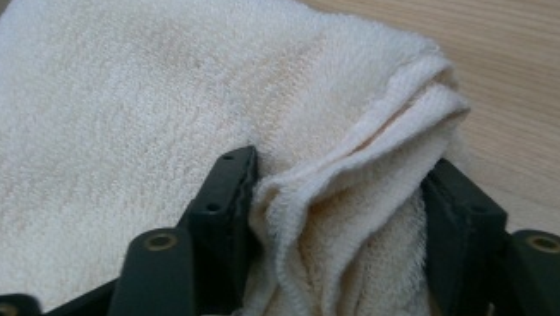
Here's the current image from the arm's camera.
**What is the depth value of pixel (519, 133), in centimeters?**
Roughly 10 cm.

**How far into the scene is pixel (7, 246), counting from the camera, in centimeters?**
Roughly 9 cm.

**what depth is the towel at (133, 110) at
(in centimeters)**
Roughly 9 cm.

**How far is pixel (450, 282) to the towel at (133, 110), in centimeters?**
Roughly 8 cm.

**Tell me how far into the scene pixel (328, 115) sits, measured from the camera. (in centimeters)**
Roughly 8 cm.

**Pixel (328, 115) is how far from pixel (289, 117), in centimeters?**
Roughly 1 cm.

